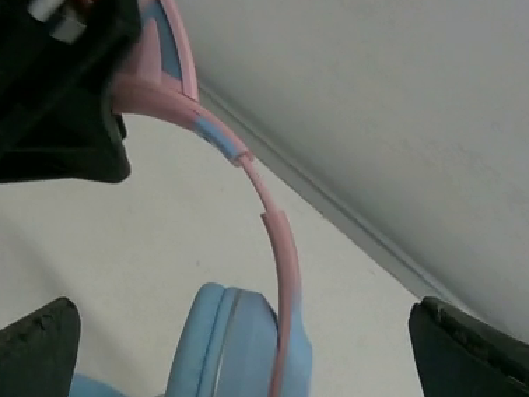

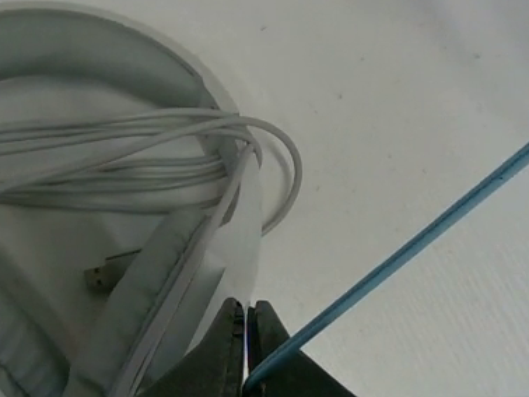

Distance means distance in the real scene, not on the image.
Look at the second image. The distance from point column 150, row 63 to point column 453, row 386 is 22.9 cm.
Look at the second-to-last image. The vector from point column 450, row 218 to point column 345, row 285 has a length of 14.7 cm.
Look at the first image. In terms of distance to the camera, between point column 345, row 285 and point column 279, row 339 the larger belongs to point column 345, row 285.
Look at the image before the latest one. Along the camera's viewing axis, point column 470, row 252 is 62.0 cm out.
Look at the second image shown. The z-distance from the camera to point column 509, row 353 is 29.6 cm.
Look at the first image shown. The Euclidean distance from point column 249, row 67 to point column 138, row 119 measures 16.4 cm.
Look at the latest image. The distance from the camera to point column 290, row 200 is 29.6 cm.
